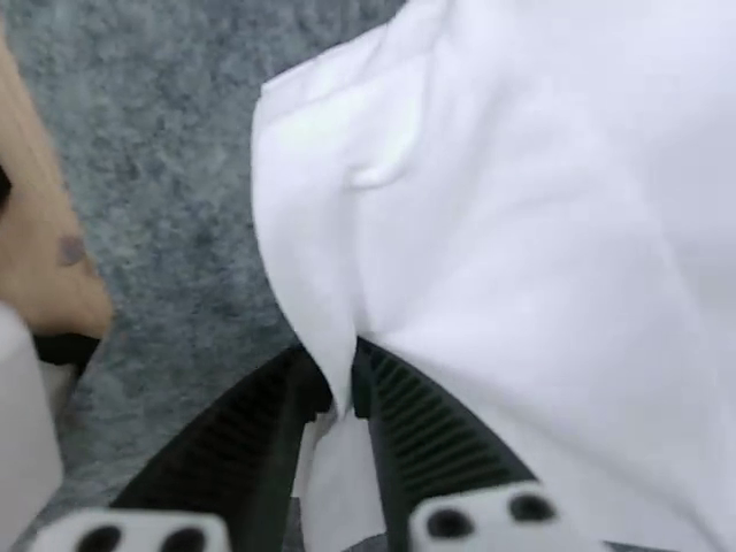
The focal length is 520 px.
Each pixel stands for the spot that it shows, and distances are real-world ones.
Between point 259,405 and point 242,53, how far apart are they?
0.066 meters

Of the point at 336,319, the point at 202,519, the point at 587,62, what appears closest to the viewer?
the point at 202,519

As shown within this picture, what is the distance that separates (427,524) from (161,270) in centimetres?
7.5

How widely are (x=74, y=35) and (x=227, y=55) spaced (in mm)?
28

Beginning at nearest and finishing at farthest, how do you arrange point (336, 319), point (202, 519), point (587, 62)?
point (202, 519)
point (587, 62)
point (336, 319)

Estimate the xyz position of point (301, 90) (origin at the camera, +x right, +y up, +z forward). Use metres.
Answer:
(-0.011, 0.033, 0.096)

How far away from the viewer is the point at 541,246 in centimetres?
10.8

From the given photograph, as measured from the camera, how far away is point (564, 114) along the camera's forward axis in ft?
0.318

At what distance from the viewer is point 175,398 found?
0.128m

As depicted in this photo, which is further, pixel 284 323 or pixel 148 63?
pixel 284 323

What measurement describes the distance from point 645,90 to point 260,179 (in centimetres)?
7.2

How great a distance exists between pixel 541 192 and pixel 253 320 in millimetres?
67

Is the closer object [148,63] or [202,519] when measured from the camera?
[202,519]

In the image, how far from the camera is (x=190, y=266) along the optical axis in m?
0.113

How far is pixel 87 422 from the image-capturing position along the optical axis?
133 millimetres

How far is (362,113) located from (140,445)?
0.102 meters

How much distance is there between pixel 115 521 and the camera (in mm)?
73

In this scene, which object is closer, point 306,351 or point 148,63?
point 148,63

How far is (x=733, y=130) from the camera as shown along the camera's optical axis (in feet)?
0.305

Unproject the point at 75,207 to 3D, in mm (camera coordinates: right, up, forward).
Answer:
(-59, 13, 108)

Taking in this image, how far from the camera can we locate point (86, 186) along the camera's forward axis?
10.7cm

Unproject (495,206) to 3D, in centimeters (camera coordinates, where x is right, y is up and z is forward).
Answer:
(2.7, 1.2, 10.5)

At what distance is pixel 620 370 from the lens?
115mm
